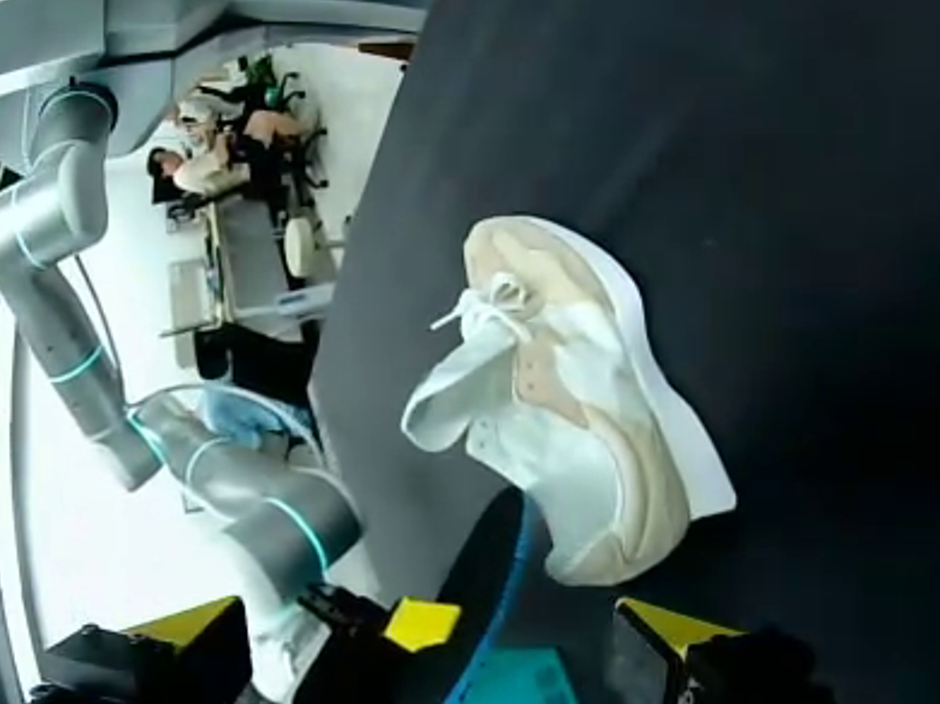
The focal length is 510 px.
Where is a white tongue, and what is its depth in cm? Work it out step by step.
Pixel: (465, 385)
Edge pixels: (412, 438), (513, 345)
Apparent size = sqrt((513 - 412)^2 + (438 - 345)^2) = 137 px
True size: about 7.9 cm
Depth = focal length * true size / apparent size = 510 * 7.9 / 137 = 29.4 cm
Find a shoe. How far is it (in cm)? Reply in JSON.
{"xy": [556, 390], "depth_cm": 27.5}
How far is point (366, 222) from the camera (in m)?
0.714
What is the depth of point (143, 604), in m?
2.675
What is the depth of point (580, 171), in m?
0.337
